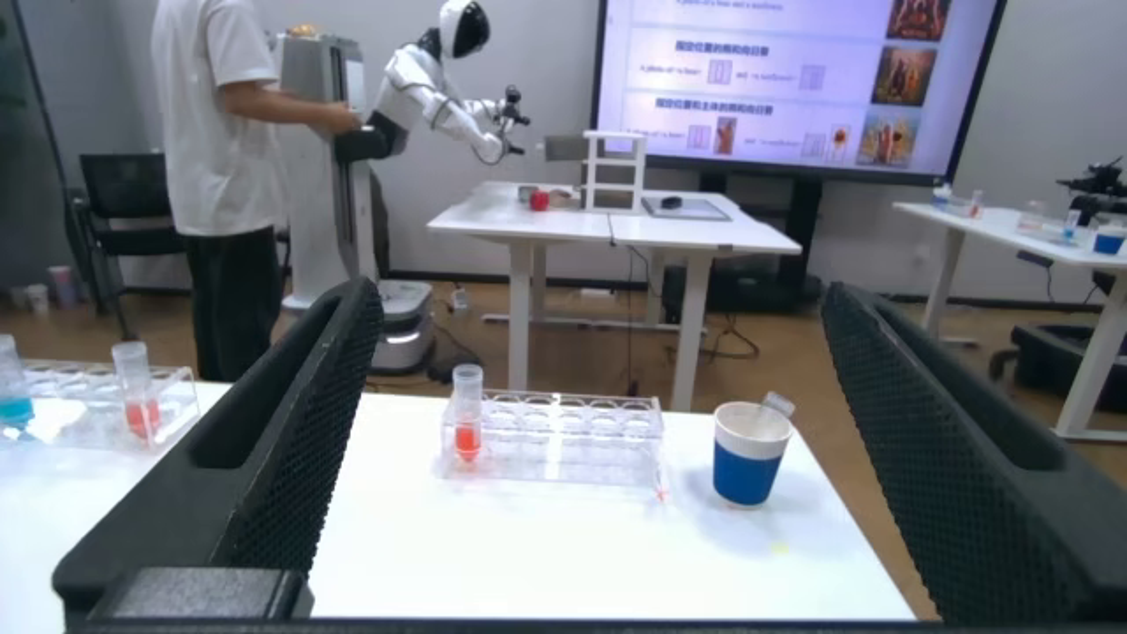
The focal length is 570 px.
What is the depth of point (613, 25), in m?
2.858
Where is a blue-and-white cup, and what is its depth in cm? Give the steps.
Position in the image: (752, 425)
Endpoints: (751, 506), (755, 404)
Size in the image = √((755 − 751)² + (506 − 404)²) = 102 px
Actual size ≈ 10.5 cm
Distance from the camera = focal length × actual size ÷ size in the image = 570 × 10.5 ÷ 102 = 58.7 cm
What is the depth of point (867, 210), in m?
3.425
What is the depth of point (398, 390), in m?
2.279
